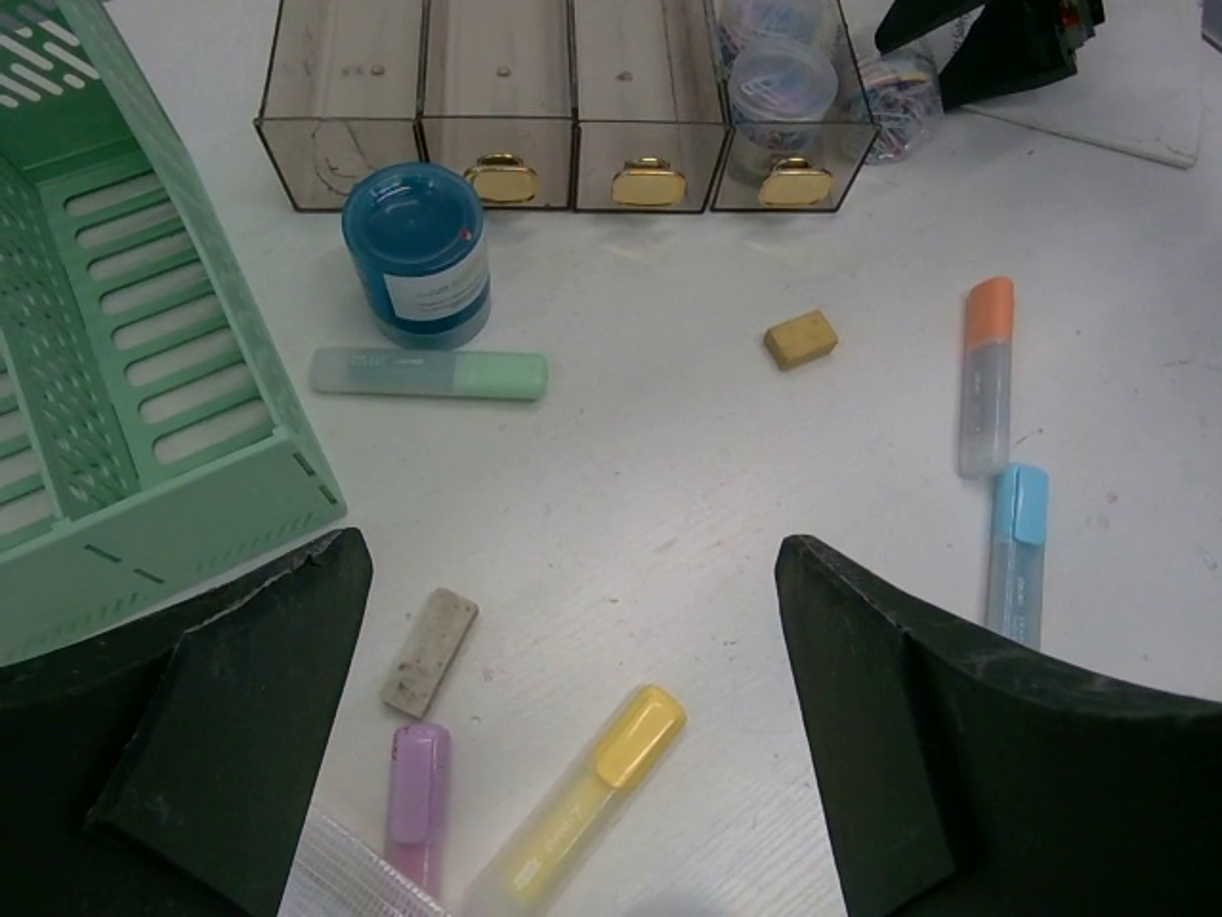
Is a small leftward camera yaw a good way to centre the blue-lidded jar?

yes

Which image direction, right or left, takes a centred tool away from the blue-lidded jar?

right

